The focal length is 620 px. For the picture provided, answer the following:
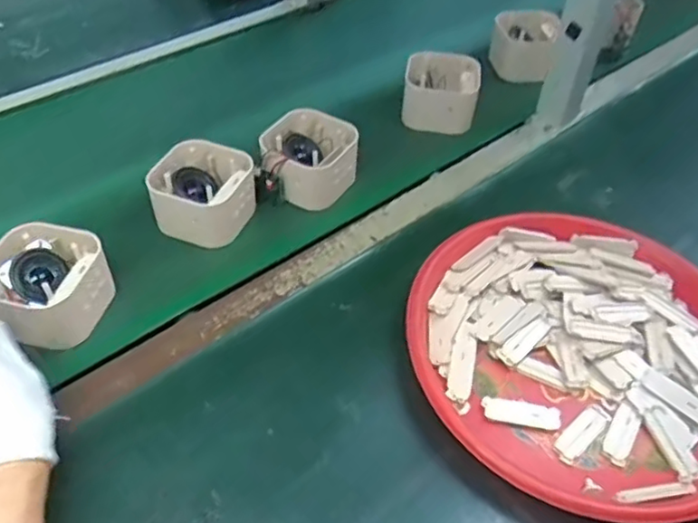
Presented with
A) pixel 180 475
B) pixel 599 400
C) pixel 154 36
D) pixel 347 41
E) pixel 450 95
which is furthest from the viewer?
pixel 347 41

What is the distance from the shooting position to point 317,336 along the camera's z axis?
540 millimetres

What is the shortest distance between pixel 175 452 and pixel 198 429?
0.081ft

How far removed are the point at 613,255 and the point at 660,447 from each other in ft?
0.61

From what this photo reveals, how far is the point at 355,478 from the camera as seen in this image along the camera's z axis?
0.46m

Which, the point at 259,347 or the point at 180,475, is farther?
the point at 259,347

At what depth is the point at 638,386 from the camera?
50.4cm

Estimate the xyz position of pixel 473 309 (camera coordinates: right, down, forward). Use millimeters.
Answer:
(110, 42, 552)

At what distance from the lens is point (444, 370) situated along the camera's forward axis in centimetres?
51.2

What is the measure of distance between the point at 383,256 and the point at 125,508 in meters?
0.32

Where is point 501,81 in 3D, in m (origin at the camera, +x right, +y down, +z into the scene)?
(0.215, -0.252, 0.870)

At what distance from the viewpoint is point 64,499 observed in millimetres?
421

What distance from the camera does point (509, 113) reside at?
0.85m

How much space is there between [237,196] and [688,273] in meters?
0.42

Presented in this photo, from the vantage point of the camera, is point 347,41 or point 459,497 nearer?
point 459,497

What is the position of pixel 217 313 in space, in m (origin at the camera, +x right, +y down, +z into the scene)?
(-0.117, 0.046, 0.555)

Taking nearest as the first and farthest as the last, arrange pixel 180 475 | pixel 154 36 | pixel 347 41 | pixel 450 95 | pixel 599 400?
pixel 180 475, pixel 599 400, pixel 450 95, pixel 154 36, pixel 347 41

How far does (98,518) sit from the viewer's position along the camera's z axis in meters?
0.42

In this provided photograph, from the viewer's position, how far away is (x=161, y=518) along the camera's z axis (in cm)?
42.5

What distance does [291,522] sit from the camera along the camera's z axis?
0.43 meters

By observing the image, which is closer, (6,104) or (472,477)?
(472,477)

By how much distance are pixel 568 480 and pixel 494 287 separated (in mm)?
178

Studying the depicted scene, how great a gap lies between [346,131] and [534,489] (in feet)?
1.32
